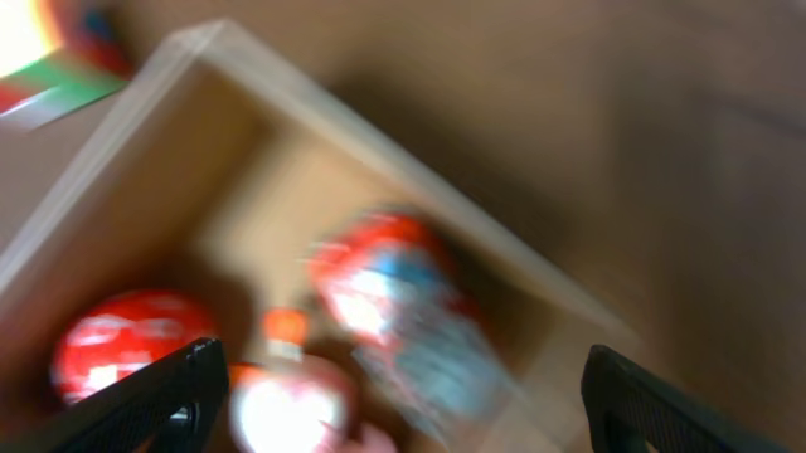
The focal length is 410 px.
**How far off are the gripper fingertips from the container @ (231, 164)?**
~178 mm.

